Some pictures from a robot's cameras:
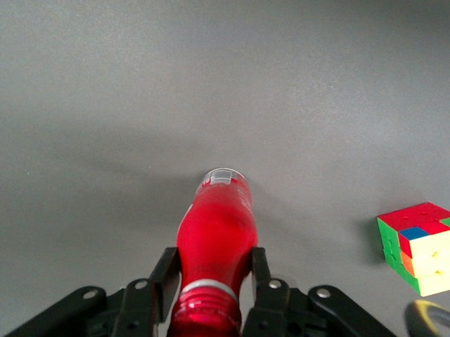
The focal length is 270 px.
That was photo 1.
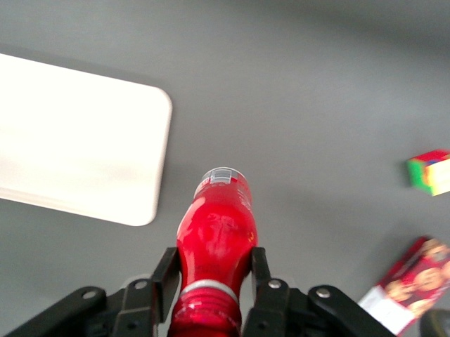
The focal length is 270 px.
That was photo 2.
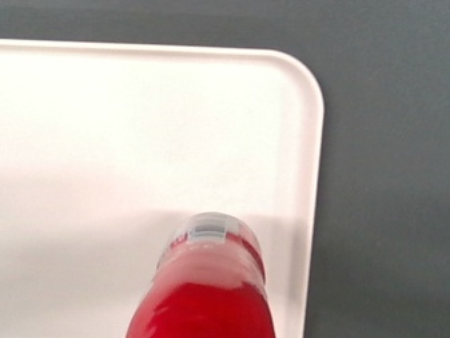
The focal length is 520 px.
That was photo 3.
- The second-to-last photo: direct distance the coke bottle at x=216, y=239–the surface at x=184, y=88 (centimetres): 38
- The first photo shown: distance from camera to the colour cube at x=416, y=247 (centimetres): 23
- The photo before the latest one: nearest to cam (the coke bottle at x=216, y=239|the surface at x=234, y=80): coke bottle at x=216, y=239
